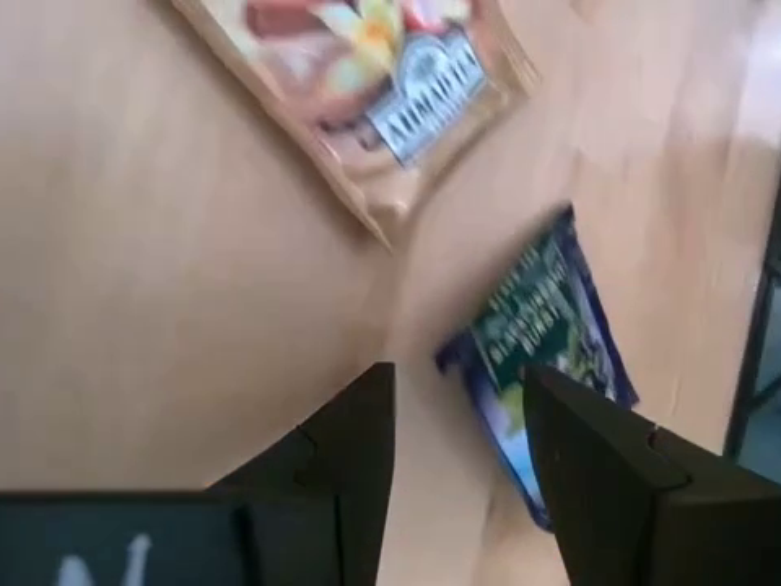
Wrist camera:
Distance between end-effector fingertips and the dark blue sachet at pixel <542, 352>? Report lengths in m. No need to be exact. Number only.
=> 0.03
